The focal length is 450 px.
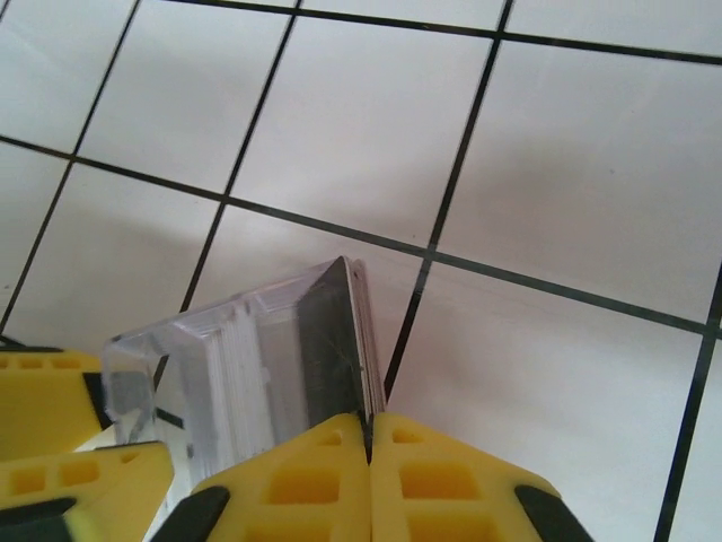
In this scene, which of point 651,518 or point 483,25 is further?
point 483,25

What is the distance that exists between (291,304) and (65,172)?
197 mm

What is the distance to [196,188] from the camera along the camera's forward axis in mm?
214

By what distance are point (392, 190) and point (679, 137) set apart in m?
0.11

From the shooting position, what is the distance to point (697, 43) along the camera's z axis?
16.8 cm

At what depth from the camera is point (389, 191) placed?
0.619 ft

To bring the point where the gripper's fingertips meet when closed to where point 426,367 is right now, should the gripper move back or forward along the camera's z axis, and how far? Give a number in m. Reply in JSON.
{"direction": "forward", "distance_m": 0.078}

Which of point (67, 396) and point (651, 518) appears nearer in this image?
point (651, 518)

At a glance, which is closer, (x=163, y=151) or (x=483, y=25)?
(x=483, y=25)

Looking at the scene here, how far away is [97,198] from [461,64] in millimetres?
190

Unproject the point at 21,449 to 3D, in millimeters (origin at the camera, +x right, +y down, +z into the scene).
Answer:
(-131, 67, 170)

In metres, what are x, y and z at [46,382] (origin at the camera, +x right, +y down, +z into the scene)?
(-0.121, 0.041, 0.170)

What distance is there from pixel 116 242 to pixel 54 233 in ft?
0.14

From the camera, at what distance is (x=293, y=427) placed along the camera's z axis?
0.360 feet

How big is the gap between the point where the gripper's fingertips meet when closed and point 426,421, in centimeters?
8.1

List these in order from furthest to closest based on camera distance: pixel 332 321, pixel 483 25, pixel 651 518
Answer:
pixel 483 25 → pixel 651 518 → pixel 332 321

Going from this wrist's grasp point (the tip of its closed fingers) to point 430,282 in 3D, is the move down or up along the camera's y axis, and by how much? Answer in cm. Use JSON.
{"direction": "up", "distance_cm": 3.2}

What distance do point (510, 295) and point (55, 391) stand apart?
180 millimetres

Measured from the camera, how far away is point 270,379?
0.372ft

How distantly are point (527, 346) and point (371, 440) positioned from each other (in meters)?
0.10

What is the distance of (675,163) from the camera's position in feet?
0.53

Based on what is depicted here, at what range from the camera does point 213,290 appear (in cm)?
20.1

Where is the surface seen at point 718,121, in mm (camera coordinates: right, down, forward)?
(131, -56, 162)

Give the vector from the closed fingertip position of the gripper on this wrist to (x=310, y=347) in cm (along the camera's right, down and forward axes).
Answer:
(-1.4, -1.7, 1.7)

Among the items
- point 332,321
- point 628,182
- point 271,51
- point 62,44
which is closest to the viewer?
point 332,321

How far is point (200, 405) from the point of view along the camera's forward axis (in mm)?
125

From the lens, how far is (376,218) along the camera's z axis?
7.40 inches
